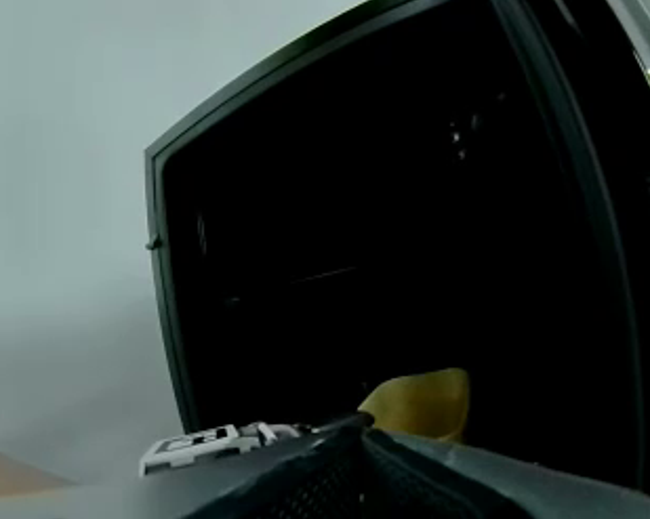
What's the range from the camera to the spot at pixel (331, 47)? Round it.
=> 21 cm
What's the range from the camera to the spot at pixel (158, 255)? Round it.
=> 30 cm
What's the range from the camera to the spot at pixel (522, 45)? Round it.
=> 10 cm
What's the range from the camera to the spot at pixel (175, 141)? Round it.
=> 30 cm
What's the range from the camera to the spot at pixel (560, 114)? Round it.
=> 9 cm
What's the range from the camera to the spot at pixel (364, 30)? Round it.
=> 20 cm
